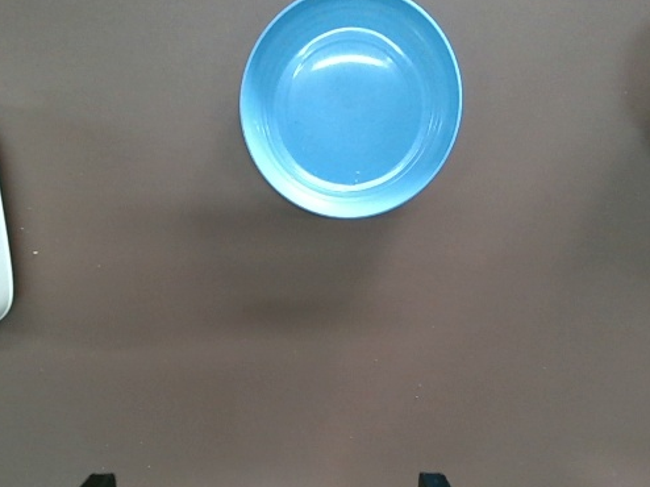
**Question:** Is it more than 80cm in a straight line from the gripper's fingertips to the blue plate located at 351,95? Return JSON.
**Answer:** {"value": false}

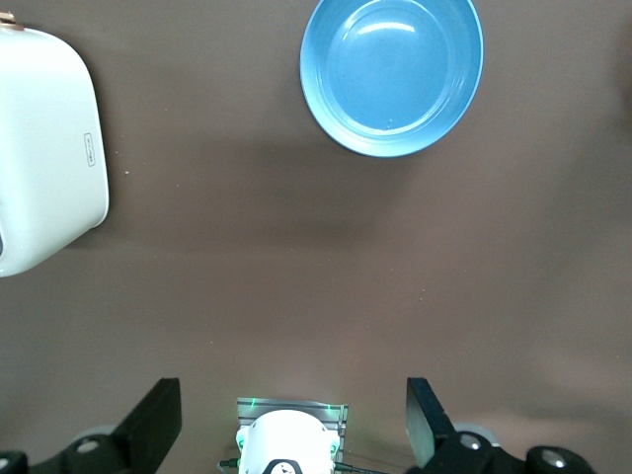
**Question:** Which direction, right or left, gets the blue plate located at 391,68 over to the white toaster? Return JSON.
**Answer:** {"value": "left"}

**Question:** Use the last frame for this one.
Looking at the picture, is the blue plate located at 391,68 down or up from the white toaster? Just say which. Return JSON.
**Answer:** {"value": "up"}

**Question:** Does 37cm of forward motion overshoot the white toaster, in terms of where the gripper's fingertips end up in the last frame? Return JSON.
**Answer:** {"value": true}

